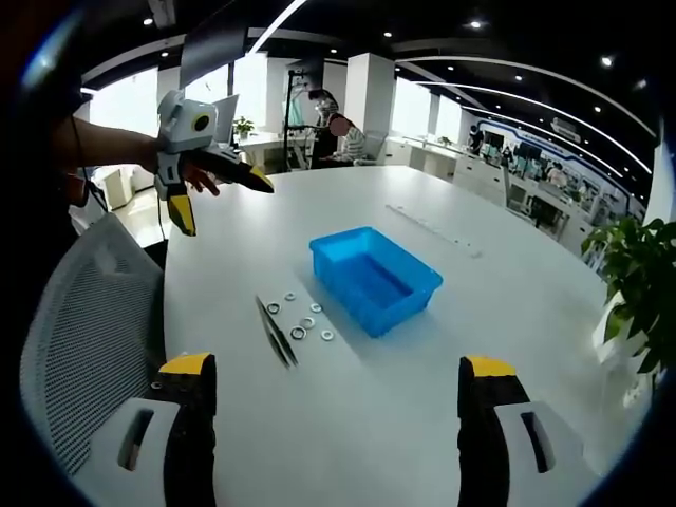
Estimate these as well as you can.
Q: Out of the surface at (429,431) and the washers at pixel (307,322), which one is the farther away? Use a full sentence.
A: Looking at the surface at (429,431) and the washers at pixel (307,322), the one further back is the washers at pixel (307,322).
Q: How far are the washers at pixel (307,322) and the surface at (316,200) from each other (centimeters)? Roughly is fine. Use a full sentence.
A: Measured point to point, the washers at pixel (307,322) and the surface at (316,200) are 43 cm apart.
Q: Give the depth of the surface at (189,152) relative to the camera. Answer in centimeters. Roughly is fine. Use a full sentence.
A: Looking through the camera, the surface at (189,152) is about 23 cm away.
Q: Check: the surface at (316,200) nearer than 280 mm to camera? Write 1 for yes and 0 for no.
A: 0
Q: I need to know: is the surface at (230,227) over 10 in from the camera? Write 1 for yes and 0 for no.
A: 1
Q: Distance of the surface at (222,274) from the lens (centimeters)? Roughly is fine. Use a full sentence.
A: The surface at (222,274) is at a depth of 33 cm.
